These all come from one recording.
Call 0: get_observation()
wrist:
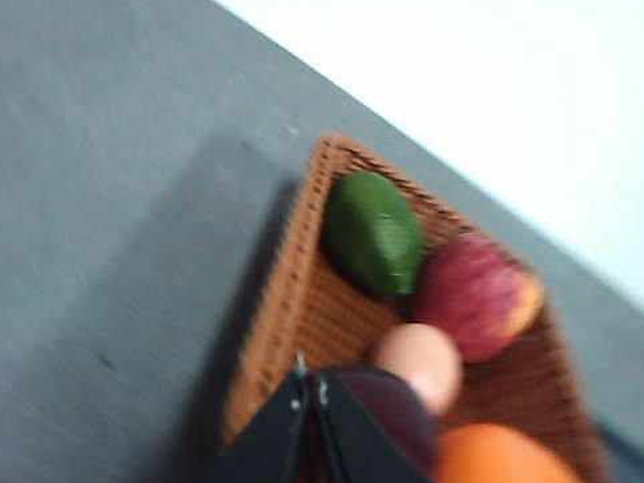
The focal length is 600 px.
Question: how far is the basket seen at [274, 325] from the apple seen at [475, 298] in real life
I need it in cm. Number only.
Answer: 16.7

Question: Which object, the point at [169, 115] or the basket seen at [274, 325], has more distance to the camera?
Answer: point at [169, 115]

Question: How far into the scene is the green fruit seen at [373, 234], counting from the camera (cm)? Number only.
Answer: 35.8

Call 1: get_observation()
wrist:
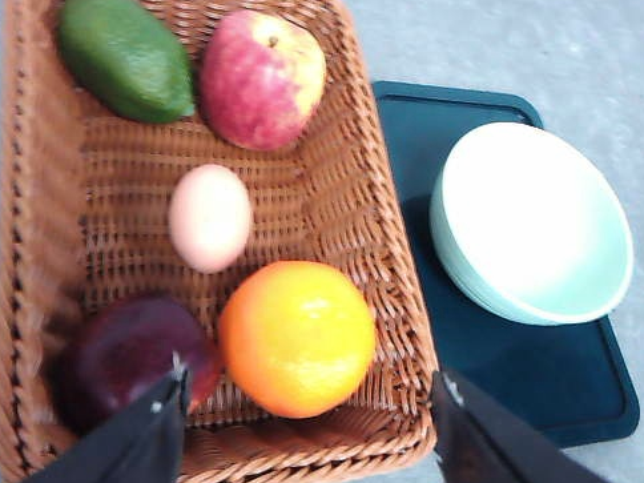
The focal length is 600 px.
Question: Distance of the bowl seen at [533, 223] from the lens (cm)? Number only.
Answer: 43.4

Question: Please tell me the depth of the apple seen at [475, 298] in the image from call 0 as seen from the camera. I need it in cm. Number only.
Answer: 35.1

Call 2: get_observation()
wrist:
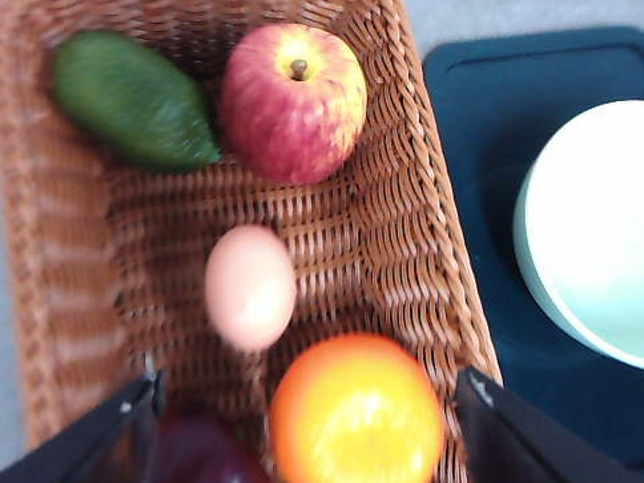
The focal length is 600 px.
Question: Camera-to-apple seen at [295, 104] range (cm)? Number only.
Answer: 26.4

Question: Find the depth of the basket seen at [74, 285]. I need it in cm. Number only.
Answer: 27.4

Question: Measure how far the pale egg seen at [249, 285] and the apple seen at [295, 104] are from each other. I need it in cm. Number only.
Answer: 8.4

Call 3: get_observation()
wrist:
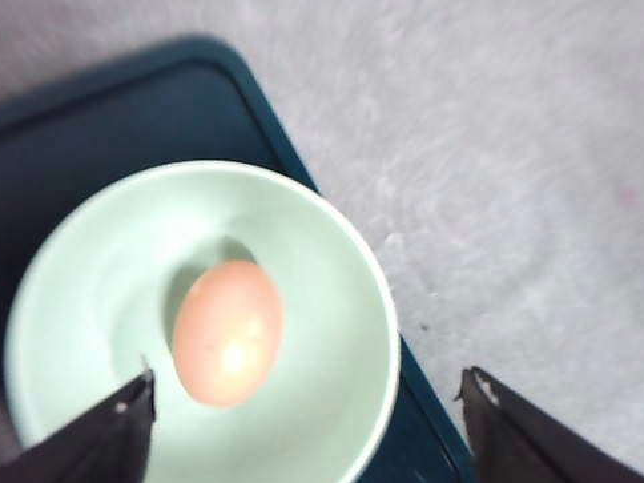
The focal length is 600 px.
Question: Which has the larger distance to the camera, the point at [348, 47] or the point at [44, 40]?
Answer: point at [348, 47]

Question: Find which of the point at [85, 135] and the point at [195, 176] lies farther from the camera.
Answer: point at [85, 135]

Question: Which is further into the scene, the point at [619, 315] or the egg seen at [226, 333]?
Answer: point at [619, 315]

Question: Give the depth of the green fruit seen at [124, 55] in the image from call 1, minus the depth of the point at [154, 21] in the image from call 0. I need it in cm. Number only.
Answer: -21.3

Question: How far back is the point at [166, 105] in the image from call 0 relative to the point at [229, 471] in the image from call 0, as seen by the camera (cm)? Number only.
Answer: 34.7

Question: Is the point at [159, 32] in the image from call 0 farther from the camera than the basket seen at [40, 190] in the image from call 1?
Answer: yep

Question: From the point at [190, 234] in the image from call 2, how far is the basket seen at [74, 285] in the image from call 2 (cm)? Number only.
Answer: 6.6

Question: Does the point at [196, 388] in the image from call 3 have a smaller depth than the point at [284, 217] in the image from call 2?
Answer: yep

